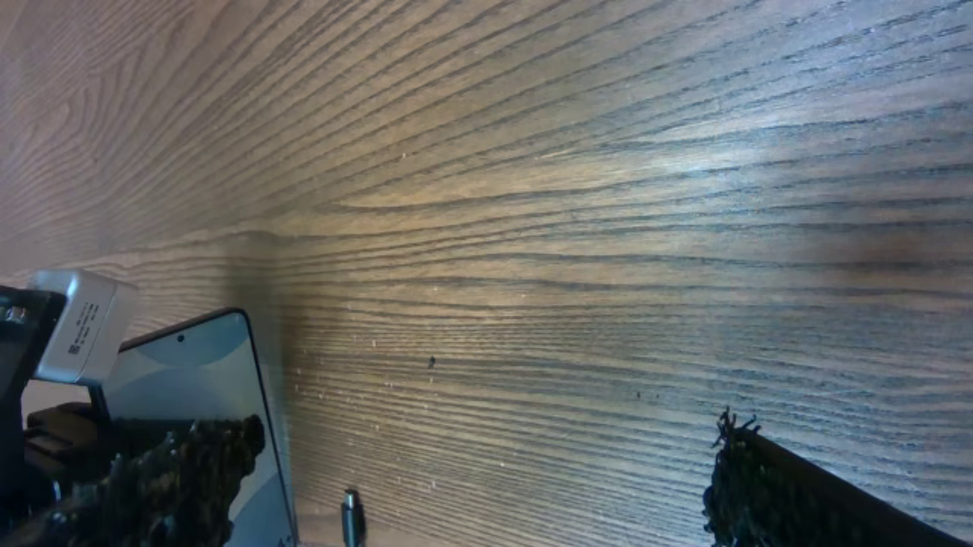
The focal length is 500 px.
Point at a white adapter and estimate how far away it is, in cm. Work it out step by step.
Position in the image: (79, 357)
Edges: (82, 271), (82, 383)
Apparent span = 383 - 271 = 112 px
True span ~ 4.3 cm
Depth = focal length * true span / apparent span = 500 * 4.3 / 112 = 19.2 cm
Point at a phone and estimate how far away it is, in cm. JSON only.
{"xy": [184, 377], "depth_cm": 22.9}
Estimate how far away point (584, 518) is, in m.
0.183
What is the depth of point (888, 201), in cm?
12.1
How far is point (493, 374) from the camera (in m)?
0.196
